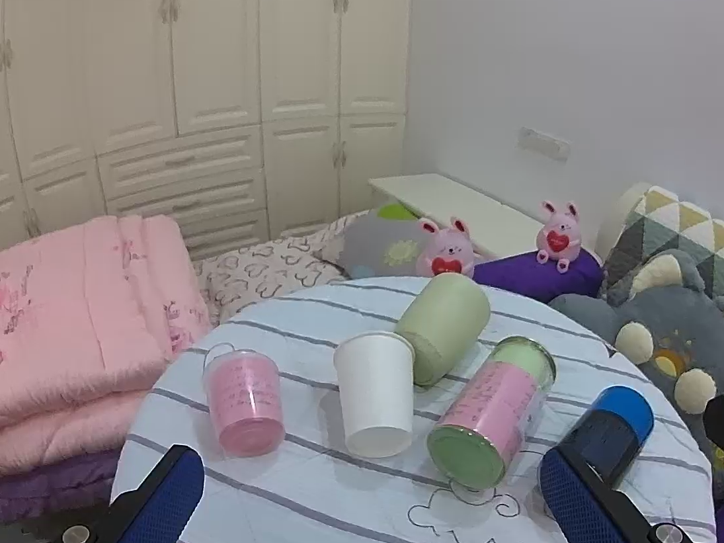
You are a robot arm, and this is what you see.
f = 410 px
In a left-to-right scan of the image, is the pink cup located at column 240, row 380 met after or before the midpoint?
Before.
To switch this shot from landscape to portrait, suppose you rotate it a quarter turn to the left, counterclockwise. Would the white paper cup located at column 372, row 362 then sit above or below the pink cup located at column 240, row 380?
Above.
